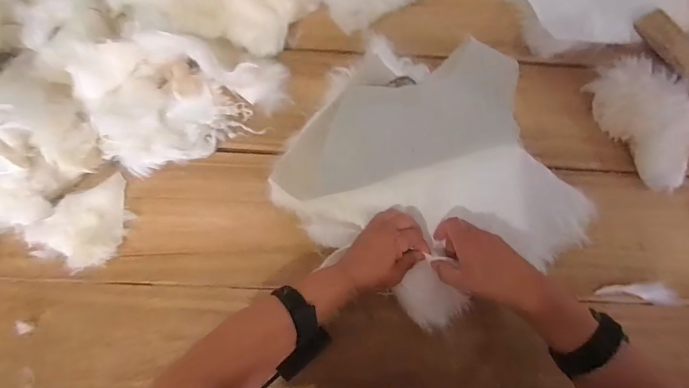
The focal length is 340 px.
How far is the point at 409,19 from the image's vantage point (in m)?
0.556

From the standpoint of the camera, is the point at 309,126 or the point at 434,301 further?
the point at 309,126

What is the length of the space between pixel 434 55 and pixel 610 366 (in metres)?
0.464

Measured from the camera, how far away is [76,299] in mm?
449

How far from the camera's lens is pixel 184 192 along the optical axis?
489mm

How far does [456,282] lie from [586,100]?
0.366 metres

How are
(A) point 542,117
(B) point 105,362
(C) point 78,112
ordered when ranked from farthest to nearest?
(A) point 542,117 → (C) point 78,112 → (B) point 105,362

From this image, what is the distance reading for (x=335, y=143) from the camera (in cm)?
48.1

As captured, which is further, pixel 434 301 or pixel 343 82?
pixel 343 82

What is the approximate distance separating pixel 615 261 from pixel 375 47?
1.508ft

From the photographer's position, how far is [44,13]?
18.11 inches

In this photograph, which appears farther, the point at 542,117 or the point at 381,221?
the point at 542,117

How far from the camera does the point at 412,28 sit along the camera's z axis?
1.830 ft

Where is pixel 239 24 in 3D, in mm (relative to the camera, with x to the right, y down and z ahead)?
(-152, -245, 494)

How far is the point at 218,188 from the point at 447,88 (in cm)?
37.1

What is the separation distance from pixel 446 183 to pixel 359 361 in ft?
0.869

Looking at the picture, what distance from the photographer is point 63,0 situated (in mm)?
473

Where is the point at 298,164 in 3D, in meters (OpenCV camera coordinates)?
(-0.064, -0.041, 0.474)

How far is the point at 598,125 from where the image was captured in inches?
20.59

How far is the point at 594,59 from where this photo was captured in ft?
1.770

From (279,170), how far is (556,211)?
1.273ft

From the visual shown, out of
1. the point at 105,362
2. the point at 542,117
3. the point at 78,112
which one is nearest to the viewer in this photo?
the point at 105,362

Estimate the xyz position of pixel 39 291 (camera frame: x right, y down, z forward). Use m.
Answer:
(-0.404, 0.129, 0.451)
